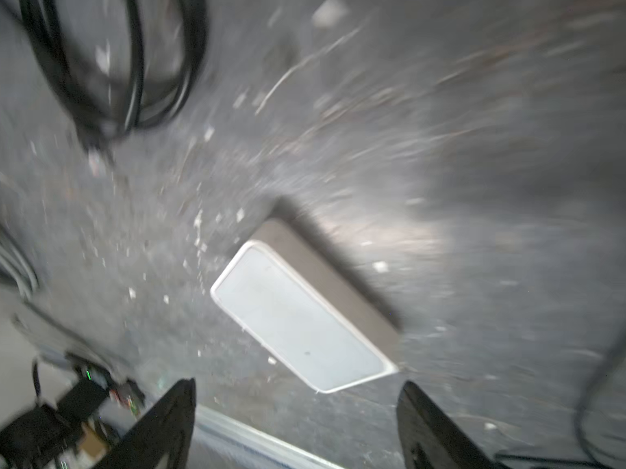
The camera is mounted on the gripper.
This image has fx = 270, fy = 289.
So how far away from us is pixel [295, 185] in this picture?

About 5.4 inches.

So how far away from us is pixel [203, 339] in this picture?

About 10.3 inches.

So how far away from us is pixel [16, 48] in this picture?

About 6.2 inches.

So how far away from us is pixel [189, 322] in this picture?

About 10.0 inches.

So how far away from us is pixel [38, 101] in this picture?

About 6.8 inches.

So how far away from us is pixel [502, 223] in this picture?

About 4.5 inches.

